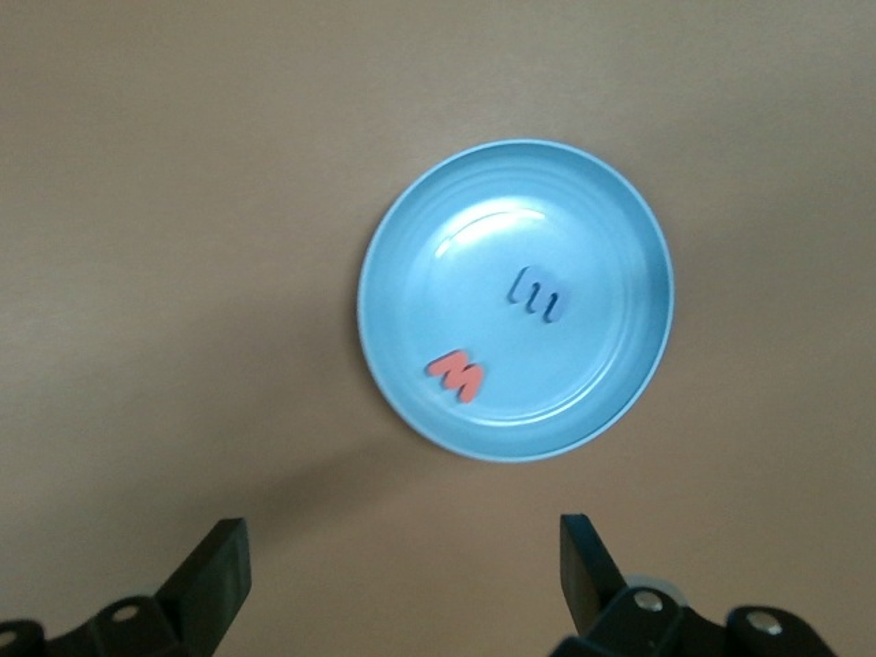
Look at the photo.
How far sideways must you move the gripper to be aligned with the blue plate at (515, 284)? No need to be exact.
=> right by 0.06 meters
How far in front of the tool tip does the blue plate at (515, 284) sit along the tool axis, ignoring sideways offset? No need to be exact.
=> about 0.18 meters
